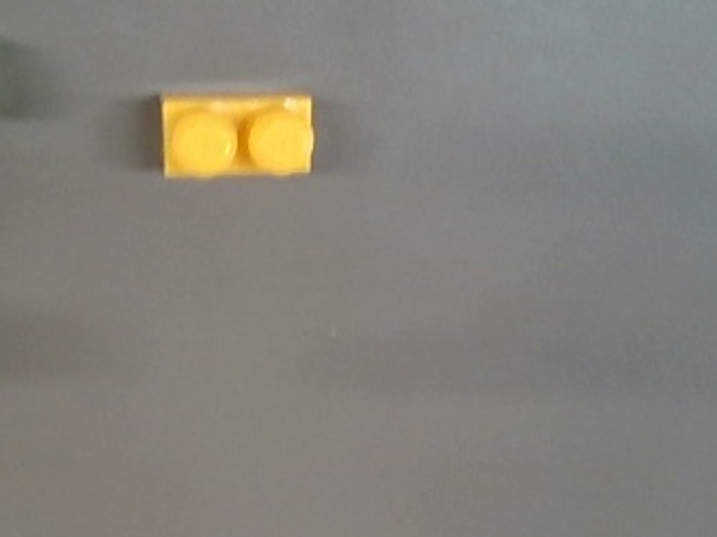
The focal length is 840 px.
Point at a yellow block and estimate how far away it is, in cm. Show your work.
Position in the image: (217, 136)
Edge pixels: (165, 136), (312, 136)
Apparent span = 312 − 165 = 147 px
Real span ≈ 5.9 cm
Depth = focal length × real span ÷ apparent span = 840 × 5.9 ÷ 147 = 33.7 cm
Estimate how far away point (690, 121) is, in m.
0.41
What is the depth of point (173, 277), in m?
0.41
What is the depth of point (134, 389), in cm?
42.3
